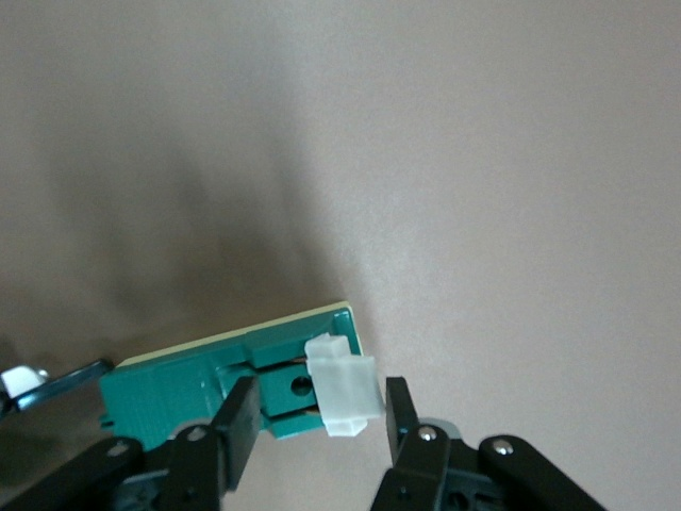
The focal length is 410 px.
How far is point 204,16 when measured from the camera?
20.7 cm

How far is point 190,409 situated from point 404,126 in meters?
0.17

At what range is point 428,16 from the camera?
21.6cm

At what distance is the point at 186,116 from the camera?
0.21 metres

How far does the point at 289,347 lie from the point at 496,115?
0.16 m

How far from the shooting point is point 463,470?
10.6 cm

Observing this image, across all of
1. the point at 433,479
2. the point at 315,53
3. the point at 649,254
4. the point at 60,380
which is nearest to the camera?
the point at 433,479

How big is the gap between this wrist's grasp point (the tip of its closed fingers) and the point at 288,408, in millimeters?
16

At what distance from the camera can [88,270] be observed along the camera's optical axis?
209 mm

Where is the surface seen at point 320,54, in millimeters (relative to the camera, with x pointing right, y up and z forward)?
(-12, 105, 213)

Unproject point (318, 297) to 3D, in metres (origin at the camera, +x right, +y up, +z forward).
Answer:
(-0.013, -0.022, 0.220)

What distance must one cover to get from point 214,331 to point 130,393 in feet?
0.16

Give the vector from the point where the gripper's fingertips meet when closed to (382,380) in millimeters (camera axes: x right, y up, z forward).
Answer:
(32, -8, 62)

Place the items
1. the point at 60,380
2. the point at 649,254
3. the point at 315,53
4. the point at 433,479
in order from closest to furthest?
1. the point at 433,479
2. the point at 60,380
3. the point at 315,53
4. the point at 649,254

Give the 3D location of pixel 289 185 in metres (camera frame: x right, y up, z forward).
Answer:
(-0.028, 0.037, 0.215)

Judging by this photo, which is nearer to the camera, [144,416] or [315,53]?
[144,416]

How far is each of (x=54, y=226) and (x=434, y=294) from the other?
0.20 m

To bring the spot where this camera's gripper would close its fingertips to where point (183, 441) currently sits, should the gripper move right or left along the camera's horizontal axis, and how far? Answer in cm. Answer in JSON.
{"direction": "left", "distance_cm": 3.4}

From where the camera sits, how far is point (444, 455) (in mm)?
106

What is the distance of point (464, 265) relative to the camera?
225 millimetres

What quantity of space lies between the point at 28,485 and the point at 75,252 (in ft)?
0.41

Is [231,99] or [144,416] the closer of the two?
[144,416]

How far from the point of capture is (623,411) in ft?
0.78

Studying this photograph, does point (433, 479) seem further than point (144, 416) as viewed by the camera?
No

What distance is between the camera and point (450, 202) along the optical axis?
0.22 metres

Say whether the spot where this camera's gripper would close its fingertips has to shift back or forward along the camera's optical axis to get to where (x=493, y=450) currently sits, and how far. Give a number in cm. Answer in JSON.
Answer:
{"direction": "back", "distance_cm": 5.8}

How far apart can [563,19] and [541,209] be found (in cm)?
10.3
